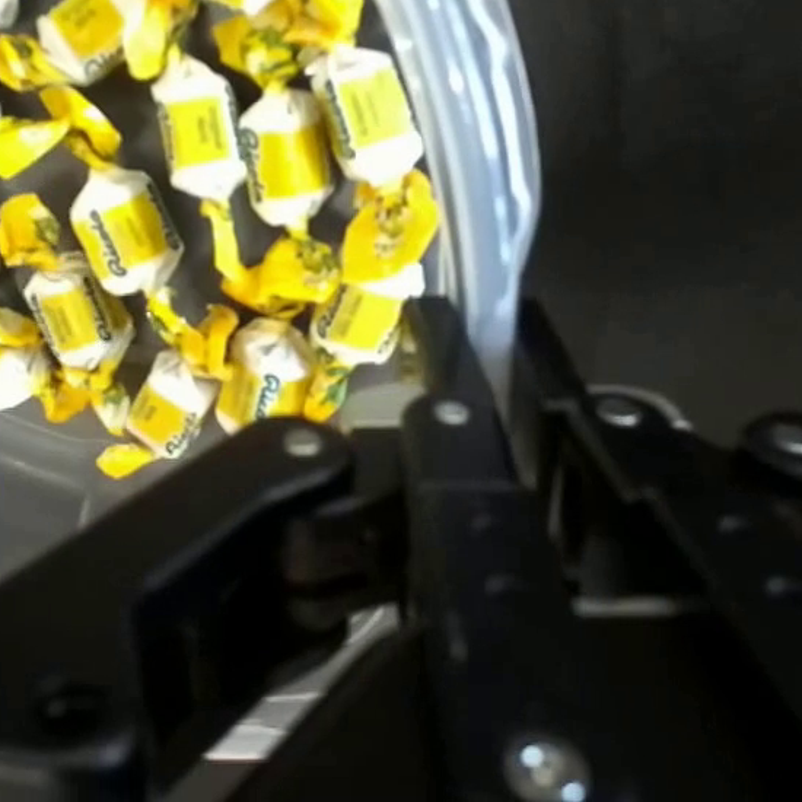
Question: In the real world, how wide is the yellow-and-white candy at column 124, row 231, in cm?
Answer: 1.7 cm

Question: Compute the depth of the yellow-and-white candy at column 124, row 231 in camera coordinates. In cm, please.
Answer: 20.2 cm

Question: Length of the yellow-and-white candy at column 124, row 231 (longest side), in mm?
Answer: 25 mm

